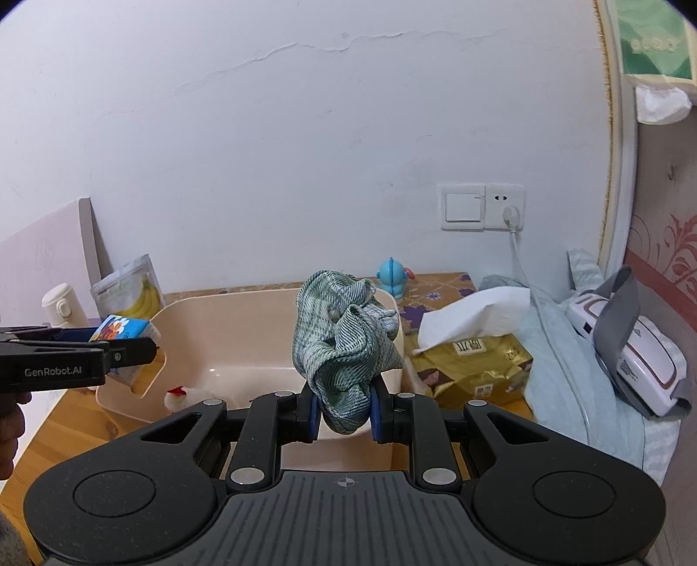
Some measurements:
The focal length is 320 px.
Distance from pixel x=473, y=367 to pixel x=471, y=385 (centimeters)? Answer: 1.9 centimeters.
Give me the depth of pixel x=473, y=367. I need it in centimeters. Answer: 30.1 centimeters.
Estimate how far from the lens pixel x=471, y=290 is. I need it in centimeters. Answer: 54.9 centimeters.
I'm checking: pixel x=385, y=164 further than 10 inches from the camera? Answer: Yes.
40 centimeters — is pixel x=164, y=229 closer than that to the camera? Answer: No.
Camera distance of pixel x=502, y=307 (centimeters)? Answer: 29.8 centimeters.
